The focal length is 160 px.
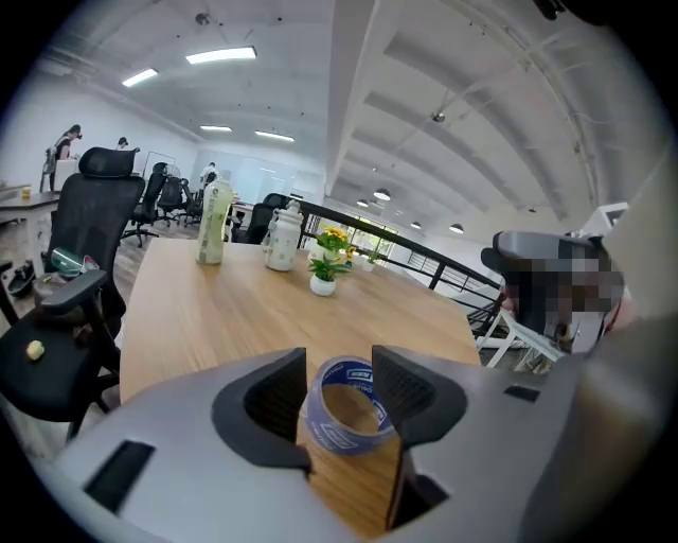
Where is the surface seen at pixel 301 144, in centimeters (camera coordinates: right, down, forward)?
(-115.8, -376.4, 394.0)

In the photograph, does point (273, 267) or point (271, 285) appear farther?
point (273, 267)

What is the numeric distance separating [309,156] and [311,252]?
5.09 meters

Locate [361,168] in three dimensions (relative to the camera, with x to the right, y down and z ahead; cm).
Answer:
(70.0, -341.5, 470.8)

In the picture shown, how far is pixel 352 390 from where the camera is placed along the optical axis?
164 mm

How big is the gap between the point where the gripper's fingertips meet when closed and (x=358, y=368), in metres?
0.08

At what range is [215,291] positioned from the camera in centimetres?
24.1

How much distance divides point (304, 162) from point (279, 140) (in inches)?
40.10

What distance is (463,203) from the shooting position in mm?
4403

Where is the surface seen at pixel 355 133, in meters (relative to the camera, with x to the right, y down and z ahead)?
(0.388, -3.613, 3.389)

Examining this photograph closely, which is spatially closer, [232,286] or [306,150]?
[232,286]

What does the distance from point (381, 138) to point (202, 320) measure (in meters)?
4.80

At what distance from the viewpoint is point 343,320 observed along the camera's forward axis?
0.31 meters

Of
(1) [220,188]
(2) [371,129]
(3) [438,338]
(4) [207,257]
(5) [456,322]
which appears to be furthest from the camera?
(2) [371,129]

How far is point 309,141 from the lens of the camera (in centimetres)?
387.0

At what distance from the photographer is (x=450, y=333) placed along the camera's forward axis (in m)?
0.40

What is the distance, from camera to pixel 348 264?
2.128 feet

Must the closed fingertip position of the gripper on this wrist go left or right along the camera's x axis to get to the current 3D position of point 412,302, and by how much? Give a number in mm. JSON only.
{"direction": "right", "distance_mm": 262}

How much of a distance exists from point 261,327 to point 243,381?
0.559 ft

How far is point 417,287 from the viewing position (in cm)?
84.0

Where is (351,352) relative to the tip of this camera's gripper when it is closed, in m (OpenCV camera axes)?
(0.008, 0.071, 0.119)

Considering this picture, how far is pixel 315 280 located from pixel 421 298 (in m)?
0.52

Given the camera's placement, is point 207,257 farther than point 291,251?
No

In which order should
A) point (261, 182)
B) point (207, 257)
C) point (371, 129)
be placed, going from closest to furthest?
point (207, 257) < point (371, 129) < point (261, 182)

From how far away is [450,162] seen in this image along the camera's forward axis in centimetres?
310.1

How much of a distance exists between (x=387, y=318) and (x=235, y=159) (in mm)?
5607

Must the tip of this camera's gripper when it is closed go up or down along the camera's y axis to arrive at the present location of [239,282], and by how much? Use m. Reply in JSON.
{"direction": "up", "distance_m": 0.031}
